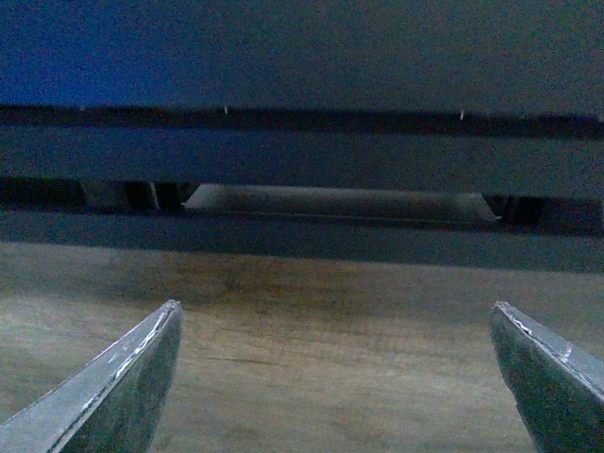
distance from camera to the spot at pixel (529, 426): 8.5 centimeters
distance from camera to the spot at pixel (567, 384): 7.3 centimeters
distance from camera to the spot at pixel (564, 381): 7.4 centimeters
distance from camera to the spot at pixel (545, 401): 7.9 centimeters
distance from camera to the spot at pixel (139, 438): 7.9 centimeters
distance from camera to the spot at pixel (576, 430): 7.2 centimeters
